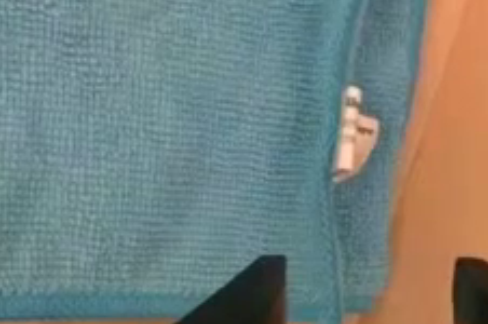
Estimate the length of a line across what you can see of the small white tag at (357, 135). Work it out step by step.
True size ≈ 2.2 cm
Opposite edges: (353, 175), (362, 98)
Size in pixels = √((362 − 353)² + (175 − 98)²) = 78 px
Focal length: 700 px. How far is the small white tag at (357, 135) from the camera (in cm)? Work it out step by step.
Depth = focal length × true size / size in pixels = 700 × 2.2 / 78 = 19.7 cm
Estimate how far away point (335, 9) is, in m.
0.19
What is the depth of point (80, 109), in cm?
16.1
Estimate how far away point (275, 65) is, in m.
0.18
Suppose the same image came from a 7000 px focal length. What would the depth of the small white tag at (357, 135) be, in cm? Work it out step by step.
Depth = focal length × true size / size in pixels = 7000 × 2.2 / 78 = 197.4 cm
